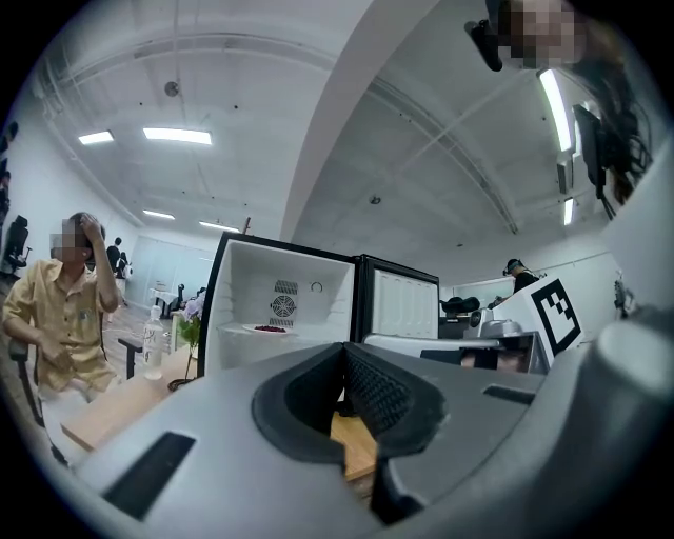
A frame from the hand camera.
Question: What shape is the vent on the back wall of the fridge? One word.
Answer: Round

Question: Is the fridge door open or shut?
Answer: The fridge door is open.

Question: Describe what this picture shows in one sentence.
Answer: A fisheye view past a robot gripper shows a small open fridge with a plate inside, a person in a yellow shirt seated at the left, and a white-ceilinged room with strip lights.

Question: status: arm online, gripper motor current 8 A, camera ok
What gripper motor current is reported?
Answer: 8 A

Question: How far off is the spot at pixel (367, 163) from whoever took this picture? Round it.
Answer: Estimated at 2.3 m.

